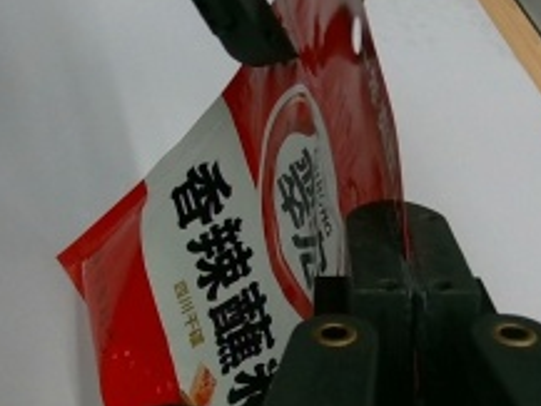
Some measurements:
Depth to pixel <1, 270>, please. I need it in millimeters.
275
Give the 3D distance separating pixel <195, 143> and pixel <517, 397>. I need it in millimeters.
181
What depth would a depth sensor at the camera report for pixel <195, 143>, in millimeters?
221
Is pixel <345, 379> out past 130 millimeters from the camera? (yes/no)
No
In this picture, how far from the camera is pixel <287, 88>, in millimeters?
173
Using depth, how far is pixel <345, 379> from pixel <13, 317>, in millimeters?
241
